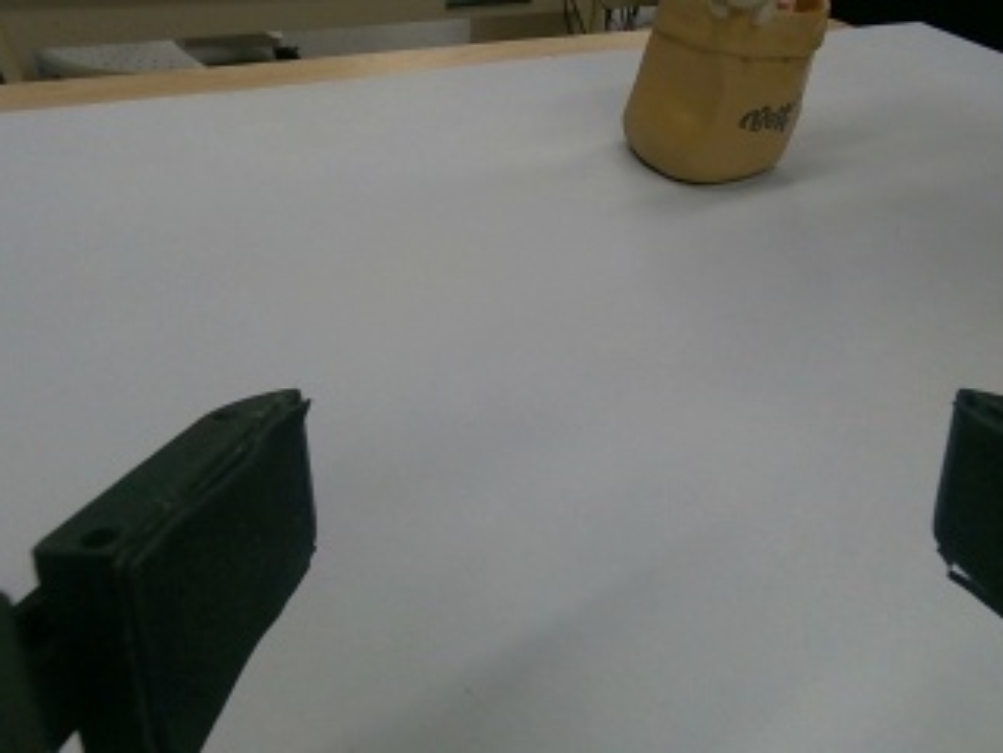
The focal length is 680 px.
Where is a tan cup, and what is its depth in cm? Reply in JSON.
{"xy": [722, 76], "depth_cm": 29.2}
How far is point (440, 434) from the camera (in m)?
0.190
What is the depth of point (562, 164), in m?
0.326
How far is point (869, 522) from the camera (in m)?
0.183
